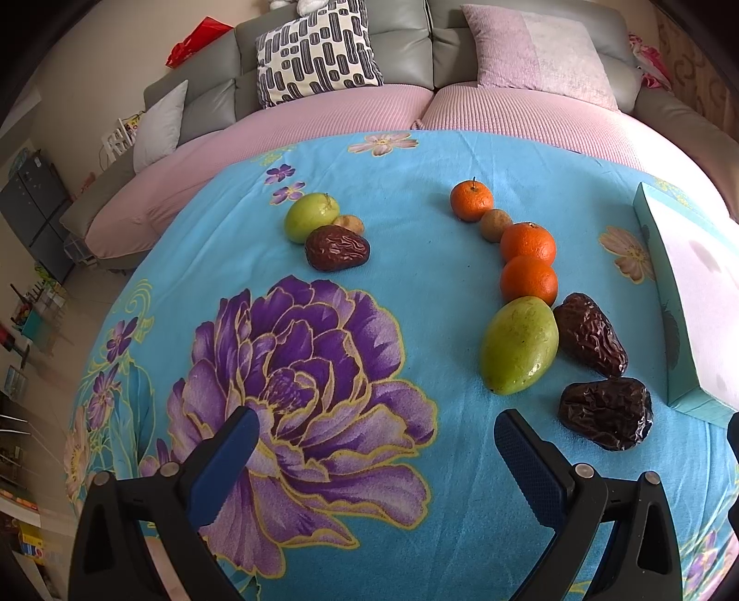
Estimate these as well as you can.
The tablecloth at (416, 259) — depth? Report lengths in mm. Depth: 193 millimeters.
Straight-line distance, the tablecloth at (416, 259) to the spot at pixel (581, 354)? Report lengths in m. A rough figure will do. ~0.12 meters
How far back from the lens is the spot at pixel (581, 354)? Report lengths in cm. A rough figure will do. Roughly 12 centimeters.
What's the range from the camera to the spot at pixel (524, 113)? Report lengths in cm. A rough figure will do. Its depth is about 34 centimeters.
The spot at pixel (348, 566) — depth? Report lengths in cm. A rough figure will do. It's roughly 10 centimeters from the lens.
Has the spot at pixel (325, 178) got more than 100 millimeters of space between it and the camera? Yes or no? Yes
